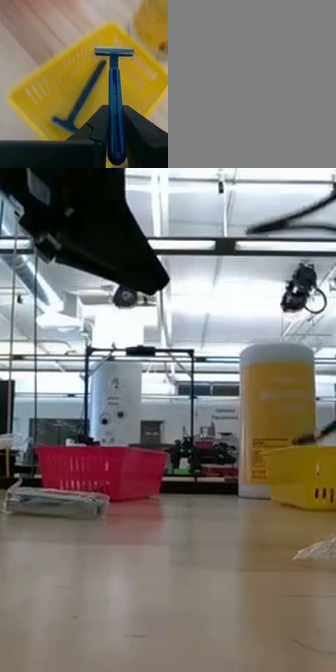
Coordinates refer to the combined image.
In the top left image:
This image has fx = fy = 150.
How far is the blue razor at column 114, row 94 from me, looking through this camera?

~112 mm.

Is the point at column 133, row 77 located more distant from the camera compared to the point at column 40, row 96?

Yes.

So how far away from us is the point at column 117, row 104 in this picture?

~103 mm.

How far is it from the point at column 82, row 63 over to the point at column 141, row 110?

~100 mm.

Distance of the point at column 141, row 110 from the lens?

~192 mm.

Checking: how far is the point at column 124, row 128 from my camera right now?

~87 mm.

